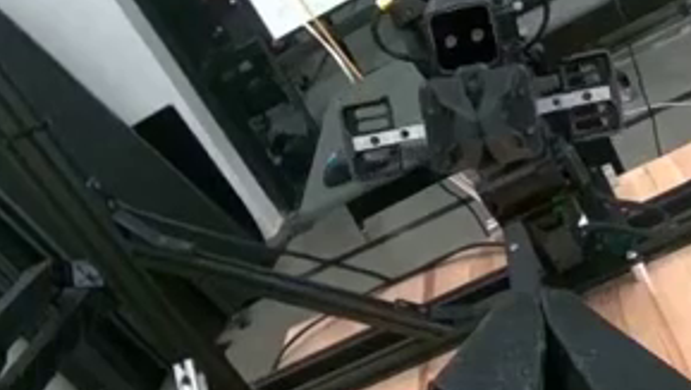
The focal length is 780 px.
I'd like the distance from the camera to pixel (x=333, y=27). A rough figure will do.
about 330 centimetres

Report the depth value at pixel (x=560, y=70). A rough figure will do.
about 50 centimetres

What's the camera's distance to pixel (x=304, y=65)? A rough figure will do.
about 350 centimetres

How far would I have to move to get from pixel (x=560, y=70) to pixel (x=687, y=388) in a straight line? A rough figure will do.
about 46 centimetres

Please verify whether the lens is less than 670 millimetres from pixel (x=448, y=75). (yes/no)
yes

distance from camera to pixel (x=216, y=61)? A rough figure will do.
about 377 centimetres

